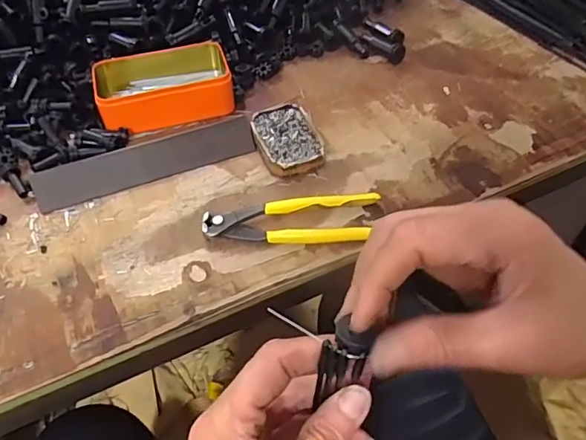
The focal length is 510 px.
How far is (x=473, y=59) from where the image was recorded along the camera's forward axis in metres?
0.619

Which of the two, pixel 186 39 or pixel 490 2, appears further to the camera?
pixel 490 2

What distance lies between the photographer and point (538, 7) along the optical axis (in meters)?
0.652

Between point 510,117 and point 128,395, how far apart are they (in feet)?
3.065

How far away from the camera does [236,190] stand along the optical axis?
0.498 meters

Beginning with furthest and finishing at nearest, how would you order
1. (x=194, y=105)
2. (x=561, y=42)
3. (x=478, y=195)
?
(x=561, y=42), (x=194, y=105), (x=478, y=195)

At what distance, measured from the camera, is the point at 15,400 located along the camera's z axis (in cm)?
38.0

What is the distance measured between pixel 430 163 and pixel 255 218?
0.622ft

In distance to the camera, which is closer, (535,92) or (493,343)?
(493,343)

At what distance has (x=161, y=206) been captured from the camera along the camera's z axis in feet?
1.605

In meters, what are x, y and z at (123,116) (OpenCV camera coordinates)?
(-0.180, -0.110, 0.538)

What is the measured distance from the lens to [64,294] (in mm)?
428

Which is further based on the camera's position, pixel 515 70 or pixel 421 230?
pixel 515 70

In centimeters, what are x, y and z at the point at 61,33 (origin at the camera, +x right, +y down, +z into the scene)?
(-27.0, -21.8, 59.0)

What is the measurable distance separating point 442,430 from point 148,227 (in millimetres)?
316

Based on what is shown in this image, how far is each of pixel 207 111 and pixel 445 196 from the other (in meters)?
0.271

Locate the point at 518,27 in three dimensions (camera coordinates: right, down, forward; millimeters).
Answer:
(294, -250, 658)

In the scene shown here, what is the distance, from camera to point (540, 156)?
0.519 m

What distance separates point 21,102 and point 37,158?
9.6 cm

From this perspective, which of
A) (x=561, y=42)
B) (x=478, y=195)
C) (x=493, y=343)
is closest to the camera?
(x=493, y=343)

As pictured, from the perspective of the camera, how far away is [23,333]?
40.6 centimetres

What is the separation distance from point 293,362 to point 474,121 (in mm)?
418

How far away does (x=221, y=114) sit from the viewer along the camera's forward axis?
56.5cm
